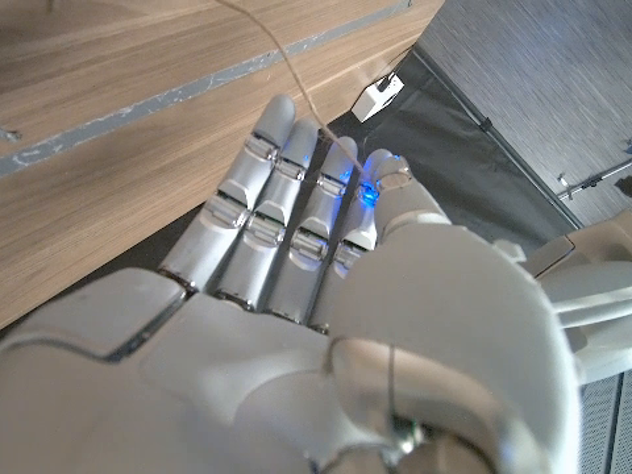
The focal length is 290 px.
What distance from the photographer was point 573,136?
1.705m

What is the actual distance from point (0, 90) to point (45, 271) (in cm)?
24.9

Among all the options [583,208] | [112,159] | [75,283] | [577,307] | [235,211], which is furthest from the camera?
[583,208]

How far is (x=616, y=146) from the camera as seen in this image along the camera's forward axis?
5.310ft

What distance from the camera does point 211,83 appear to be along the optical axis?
31.3 centimetres

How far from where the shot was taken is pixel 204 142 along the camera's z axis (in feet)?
1.283

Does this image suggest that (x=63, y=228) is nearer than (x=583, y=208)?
Yes

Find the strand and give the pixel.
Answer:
[303, 90]

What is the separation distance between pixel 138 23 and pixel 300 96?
329mm

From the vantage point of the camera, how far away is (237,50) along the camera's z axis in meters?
0.308

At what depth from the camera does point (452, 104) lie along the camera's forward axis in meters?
0.937

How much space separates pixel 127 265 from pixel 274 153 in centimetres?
43.5

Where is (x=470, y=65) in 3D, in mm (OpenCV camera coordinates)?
(915, -944, 1847)

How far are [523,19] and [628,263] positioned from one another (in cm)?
198.2

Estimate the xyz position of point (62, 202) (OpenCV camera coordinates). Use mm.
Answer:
(-253, -32, 277)

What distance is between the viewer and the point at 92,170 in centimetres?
27.7

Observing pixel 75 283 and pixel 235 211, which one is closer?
pixel 235 211

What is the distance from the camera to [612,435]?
4.171 ft
